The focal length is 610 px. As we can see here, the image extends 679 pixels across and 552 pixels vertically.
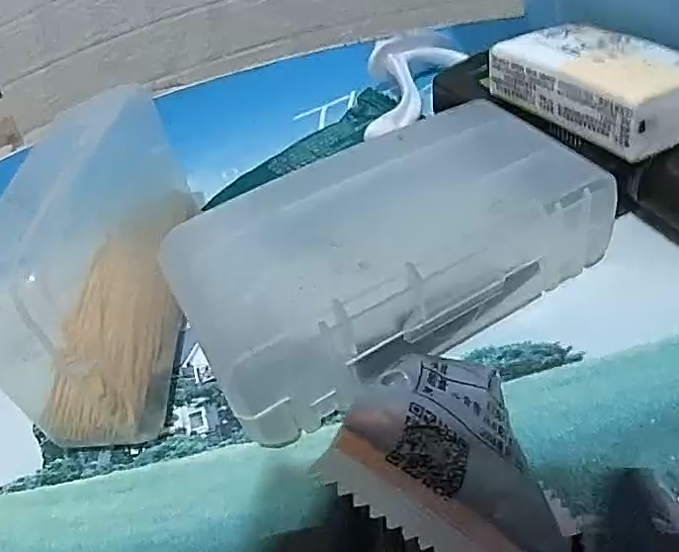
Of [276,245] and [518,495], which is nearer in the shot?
[518,495]

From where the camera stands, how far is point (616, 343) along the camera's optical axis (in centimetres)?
14.3

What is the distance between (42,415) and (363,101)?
0.534 ft

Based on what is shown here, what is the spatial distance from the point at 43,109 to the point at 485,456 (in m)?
0.785

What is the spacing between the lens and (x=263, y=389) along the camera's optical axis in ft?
0.414

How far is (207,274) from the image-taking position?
5.66 inches

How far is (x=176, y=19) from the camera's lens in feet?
2.255

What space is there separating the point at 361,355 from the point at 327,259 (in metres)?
0.023

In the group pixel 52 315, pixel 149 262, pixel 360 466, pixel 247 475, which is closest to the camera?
pixel 360 466

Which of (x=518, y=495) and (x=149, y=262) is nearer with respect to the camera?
(x=518, y=495)

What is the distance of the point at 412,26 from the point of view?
30.25 inches

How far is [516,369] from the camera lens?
144mm

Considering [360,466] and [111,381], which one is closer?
[360,466]

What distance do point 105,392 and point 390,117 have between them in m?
0.132

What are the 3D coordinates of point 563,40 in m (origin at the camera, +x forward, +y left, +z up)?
(0.178, -0.069, 0.079)

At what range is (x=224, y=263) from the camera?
14.5 centimetres

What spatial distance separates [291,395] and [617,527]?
73 millimetres

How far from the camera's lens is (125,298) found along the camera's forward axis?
0.463 feet

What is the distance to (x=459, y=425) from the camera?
0.093 metres

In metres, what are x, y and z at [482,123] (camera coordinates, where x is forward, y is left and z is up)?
(0.172, -0.041, 0.046)

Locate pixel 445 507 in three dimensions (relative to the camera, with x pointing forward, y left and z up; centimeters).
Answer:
(8.3, -1.5, -3.4)

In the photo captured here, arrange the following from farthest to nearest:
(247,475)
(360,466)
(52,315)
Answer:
1. (247,475)
2. (52,315)
3. (360,466)

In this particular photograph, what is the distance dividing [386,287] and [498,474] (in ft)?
0.168
